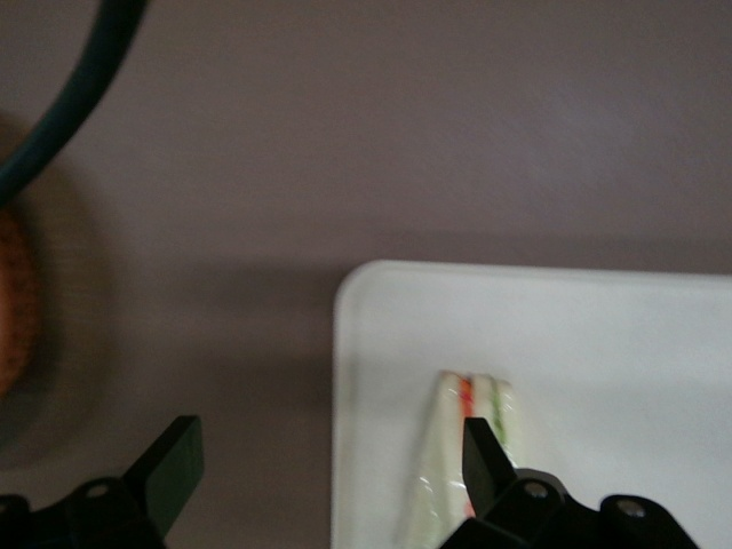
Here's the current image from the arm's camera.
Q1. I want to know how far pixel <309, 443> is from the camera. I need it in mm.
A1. 320

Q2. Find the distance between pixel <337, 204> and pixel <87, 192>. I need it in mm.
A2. 183

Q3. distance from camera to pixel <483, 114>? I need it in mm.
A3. 268

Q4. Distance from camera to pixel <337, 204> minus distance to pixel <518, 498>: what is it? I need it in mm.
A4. 188

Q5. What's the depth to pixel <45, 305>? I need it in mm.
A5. 332

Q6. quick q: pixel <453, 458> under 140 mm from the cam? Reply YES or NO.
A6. NO

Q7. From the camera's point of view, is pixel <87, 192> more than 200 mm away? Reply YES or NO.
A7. YES

